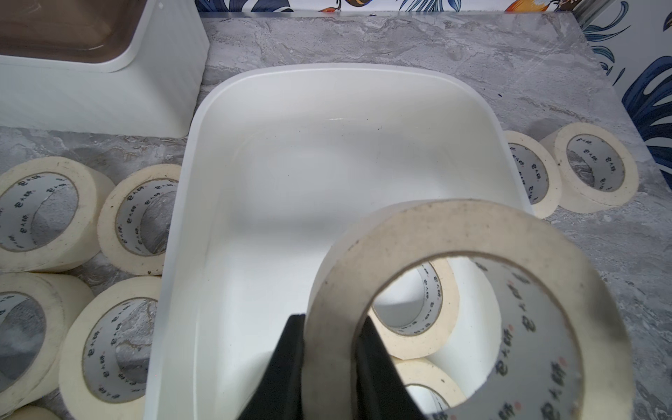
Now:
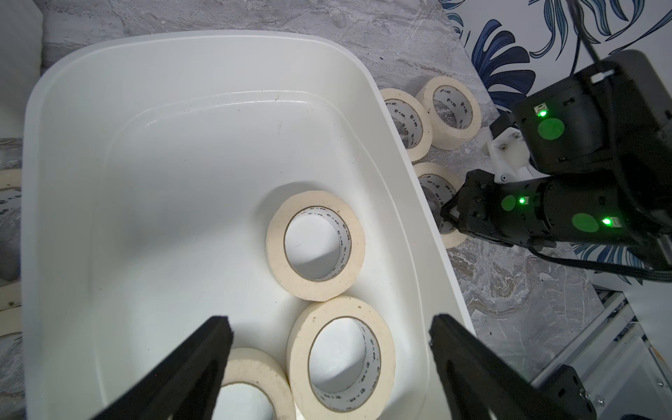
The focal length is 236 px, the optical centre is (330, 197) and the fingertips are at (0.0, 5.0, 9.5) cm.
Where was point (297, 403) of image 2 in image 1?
out of view
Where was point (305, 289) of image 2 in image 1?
[384, 339]
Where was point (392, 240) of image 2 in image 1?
[491, 310]
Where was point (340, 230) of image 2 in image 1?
[428, 281]
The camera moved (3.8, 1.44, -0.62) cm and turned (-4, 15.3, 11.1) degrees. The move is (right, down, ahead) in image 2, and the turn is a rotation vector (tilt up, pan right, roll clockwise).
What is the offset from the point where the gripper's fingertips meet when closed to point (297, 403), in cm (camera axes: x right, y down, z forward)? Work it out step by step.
Same point in image 1: out of view, so can't triangulate
Depth by eye ≈ 22.5 cm
Right of the camera ≈ -3.2 cm
Down from the camera ≈ 18.4 cm
Offset = (right, down, depth) − fingertips = (-3.2, 18.4, 22.5) − (0.0, 5.0, 9.5) = (-3.2, 13.4, 13.0) cm
Would closing now pinch that exact spot? no
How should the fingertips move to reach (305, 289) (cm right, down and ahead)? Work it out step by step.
Same point in image 1: (384, 339)
Lens distortion: small
Without the rotation = (384, 339) rotated by (4, -15.3, -11.1) degrees = (342, 307)
Shift in x = 342 − 305 = 37 px
Pixels from centre = 342 − 330 = 12 px
Depth = (focal length × move right − pixels from centre × move ahead) / shift = (236 × 3.8 − 12 × (-0.62)) / 37 = (896.8 − (-7.44)) / 37 = 904.24 / 37 = 24.4 cm
Right of the camera ≈ -2.6 cm
Down from the camera ≈ 9.0 cm
Offset = (right, down, depth) − fingertips = (-2.6, 9.0, 24.4) − (0.0, 5.0, 9.5) = (-2.6, 4.0, 14.9) cm
Would closing now pinch that exact spot? no
